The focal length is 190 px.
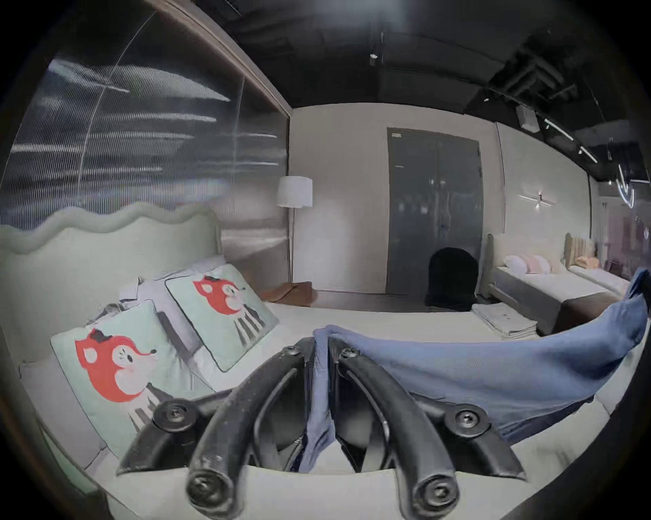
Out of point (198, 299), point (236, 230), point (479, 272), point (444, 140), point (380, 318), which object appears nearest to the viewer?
point (198, 299)

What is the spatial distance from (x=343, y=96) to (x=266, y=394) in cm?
321.2

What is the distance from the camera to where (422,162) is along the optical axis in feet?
7.093

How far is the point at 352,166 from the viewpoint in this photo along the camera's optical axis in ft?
7.702

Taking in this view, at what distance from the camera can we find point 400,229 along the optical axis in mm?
2410

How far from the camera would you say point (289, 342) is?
0.775 metres

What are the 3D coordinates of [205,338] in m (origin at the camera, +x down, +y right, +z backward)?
(0.289, -0.444, -0.582)

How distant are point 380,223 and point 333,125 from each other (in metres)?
1.541

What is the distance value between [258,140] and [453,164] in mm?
2491

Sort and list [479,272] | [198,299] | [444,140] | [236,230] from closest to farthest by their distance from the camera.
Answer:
[198,299] < [236,230] < [444,140] < [479,272]

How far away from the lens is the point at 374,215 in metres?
2.426

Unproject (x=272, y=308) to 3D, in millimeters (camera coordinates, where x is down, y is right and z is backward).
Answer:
(291, -319, -1088)

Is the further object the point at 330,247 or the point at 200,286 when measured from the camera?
the point at 330,247

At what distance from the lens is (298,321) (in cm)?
96.3

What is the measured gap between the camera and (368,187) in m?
2.367

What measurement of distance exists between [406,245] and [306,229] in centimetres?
138.3

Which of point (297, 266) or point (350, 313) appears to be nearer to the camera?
point (350, 313)

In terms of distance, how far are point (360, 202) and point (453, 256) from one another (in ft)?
4.437

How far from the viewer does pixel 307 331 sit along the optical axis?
86.2 cm

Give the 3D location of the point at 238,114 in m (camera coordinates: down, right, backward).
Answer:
(-1.311, -0.785, -1.293)

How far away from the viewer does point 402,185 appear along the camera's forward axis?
7.507 feet

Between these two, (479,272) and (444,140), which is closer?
(444,140)

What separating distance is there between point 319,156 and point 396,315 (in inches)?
89.56
